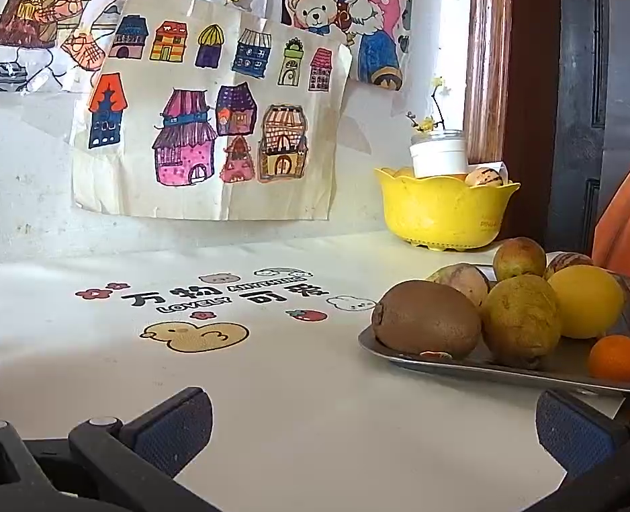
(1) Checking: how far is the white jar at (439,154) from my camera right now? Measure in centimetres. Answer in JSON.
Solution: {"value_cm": 65.9}
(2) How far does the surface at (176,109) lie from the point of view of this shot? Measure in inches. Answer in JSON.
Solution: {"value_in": 21.0}
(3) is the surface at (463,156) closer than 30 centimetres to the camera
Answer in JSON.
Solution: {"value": false}
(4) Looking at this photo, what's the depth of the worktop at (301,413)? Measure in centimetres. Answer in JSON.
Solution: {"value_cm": 22.8}
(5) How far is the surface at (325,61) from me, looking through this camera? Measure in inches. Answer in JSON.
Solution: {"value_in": 25.8}
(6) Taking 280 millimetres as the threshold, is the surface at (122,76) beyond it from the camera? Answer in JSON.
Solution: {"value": true}
